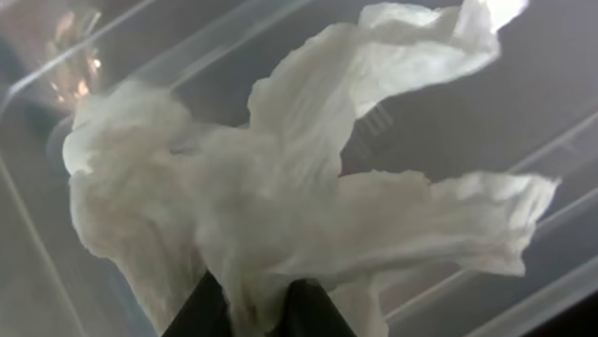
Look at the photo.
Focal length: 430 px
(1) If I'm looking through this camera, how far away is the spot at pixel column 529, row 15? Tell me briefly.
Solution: The depth is 20.7 centimetres.
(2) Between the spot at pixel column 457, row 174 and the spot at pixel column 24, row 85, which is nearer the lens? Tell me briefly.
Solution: the spot at pixel column 24, row 85
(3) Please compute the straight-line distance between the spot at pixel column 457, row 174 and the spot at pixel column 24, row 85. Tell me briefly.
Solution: Around 17.8 centimetres, point to point.
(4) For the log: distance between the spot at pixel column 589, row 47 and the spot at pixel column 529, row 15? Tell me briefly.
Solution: About 3.0 centimetres, straight-line.
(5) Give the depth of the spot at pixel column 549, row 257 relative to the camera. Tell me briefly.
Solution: Roughly 19.4 centimetres.
